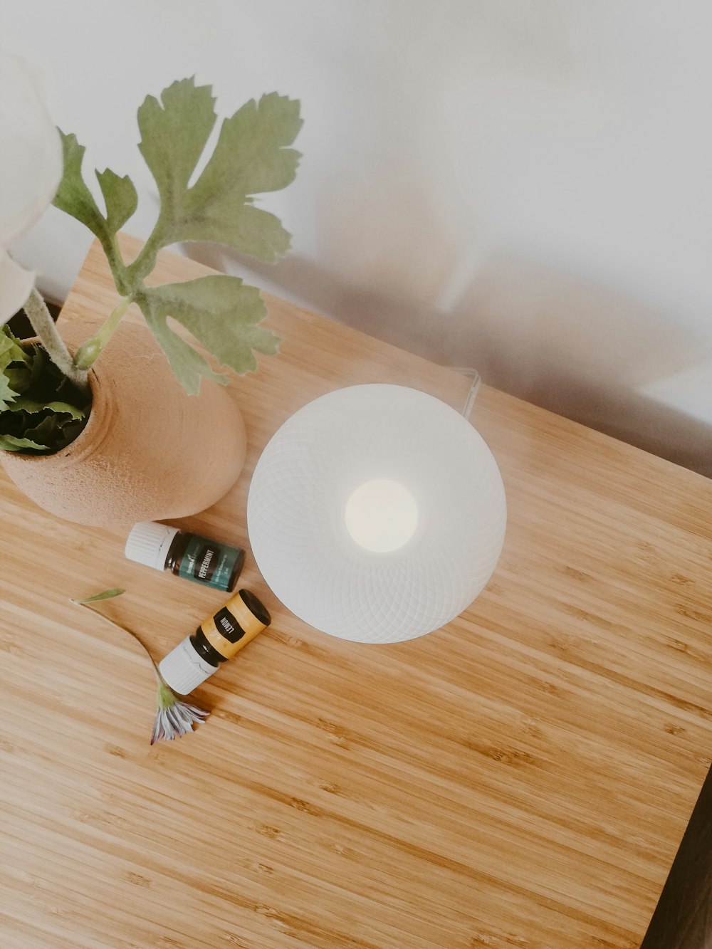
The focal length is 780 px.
Query: Tell me how far into the scene the surface at (520, 98) sits, measured from the camera.
Result: 11.7 in
Query: From where the camera stands, is the essential oil bottle at (185, 554) or the white round diffuser closer?
Result: the white round diffuser
Query: From the camera, how far is the surface at (564, 527)?
Result: 17.2 in
Query: Work out how far the white bottle cap at (184, 668) is from the camera's viewpoint.
Result: 16.0 in
Query: How far off is the plant stem at (53, 341) from whoever took this picture?
Result: 9.8 in
Query: Distance from camera: which is greater, the green leaf at (242, 179) or the surface at (411, 619)?
Result: the surface at (411, 619)
